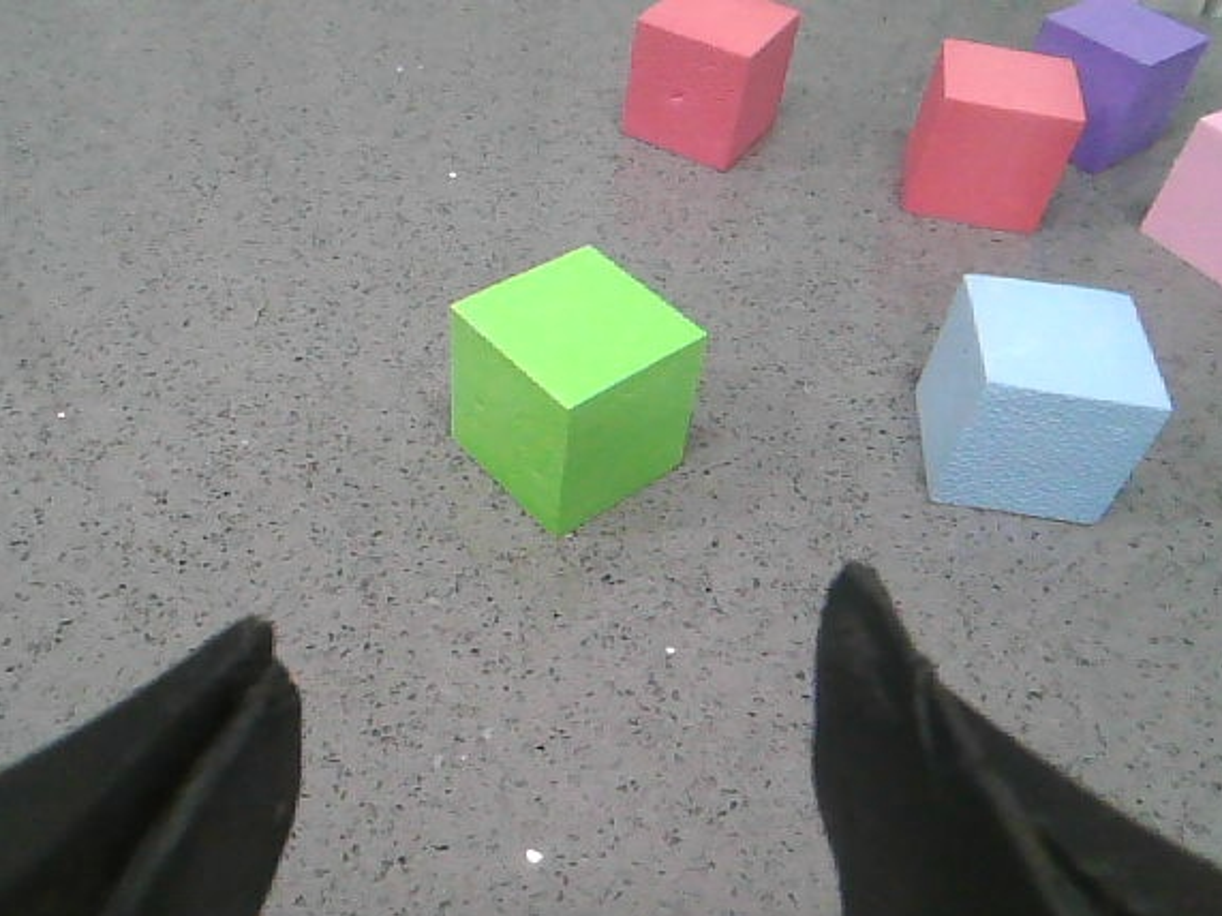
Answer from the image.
If the purple cube near (x=1133, y=54) and the green cube near (x=576, y=364) were accidentally swapped, on which side of the green cube near (x=576, y=364) would the purple cube near (x=1133, y=54) then be, right or left?
left
In a copy of this image mirrored top-to-bottom, is the purple cube near (x=1133, y=54) to the left or right of the green cube near (x=576, y=364)?
right
In a camera frame with z pointing forward, is the z-offset from the purple cube near (x=1133, y=54) to the green cube near (x=576, y=364) negative or positive?
negative
If you slide a card upward over the picture from the bottom, which of the purple cube near (x=1133, y=54) or the green cube near (x=576, y=364) disappears sooner?
the green cube
